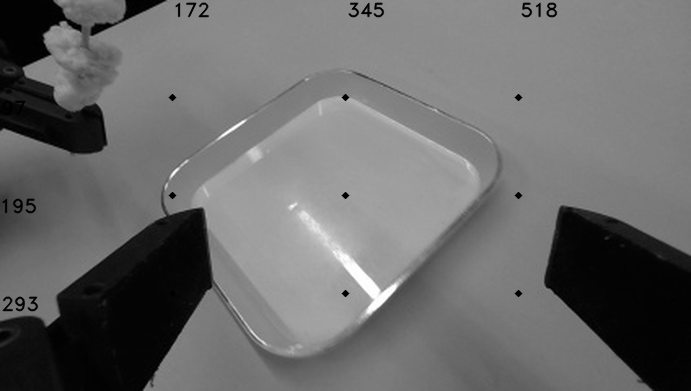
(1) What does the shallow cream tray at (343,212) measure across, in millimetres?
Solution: 154
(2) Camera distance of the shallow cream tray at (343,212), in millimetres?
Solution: 191
